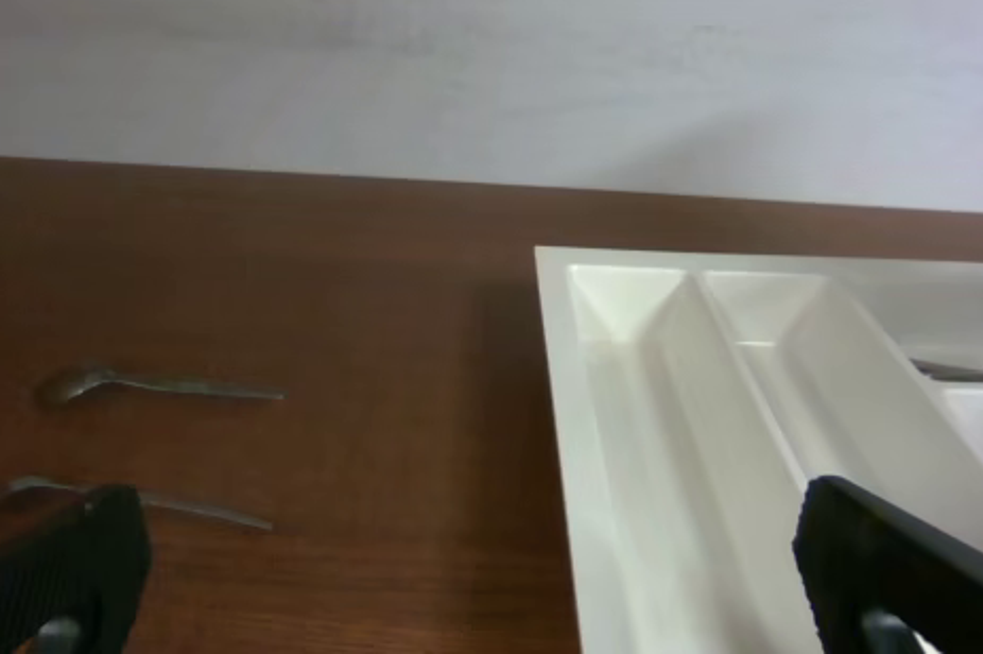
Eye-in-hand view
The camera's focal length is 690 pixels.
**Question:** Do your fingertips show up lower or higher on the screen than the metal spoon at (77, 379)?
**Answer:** In the camera image, the fingertips appear lower than the metal spoon at (77, 379).

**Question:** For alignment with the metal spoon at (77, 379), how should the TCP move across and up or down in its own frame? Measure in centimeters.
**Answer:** The gripper should go 21.8 cm left and 14.3 cm down.

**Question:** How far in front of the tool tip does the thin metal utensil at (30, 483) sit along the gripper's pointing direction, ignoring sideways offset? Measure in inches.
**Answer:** About 6.5 in, forward only.

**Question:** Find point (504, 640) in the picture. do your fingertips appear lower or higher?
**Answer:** The fingertips are higher in the picture.

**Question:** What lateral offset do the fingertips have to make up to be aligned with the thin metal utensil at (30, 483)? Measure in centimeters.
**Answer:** From here, 20.3 cm left.

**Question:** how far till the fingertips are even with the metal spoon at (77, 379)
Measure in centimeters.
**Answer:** 23.8 cm along the approach axis.

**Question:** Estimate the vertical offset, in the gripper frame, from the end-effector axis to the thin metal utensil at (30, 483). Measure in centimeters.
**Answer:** It's 15.0 cm down in the gripper's frame.

